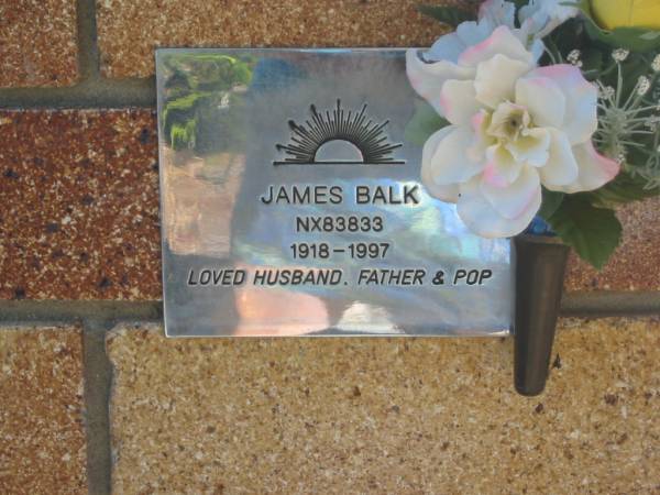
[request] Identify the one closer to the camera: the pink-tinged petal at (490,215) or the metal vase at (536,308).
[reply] pink-tinged petal
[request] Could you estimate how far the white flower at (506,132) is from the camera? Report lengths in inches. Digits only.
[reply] 16
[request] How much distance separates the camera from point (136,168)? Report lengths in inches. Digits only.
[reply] 20
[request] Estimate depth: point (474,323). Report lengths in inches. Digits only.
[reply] 20
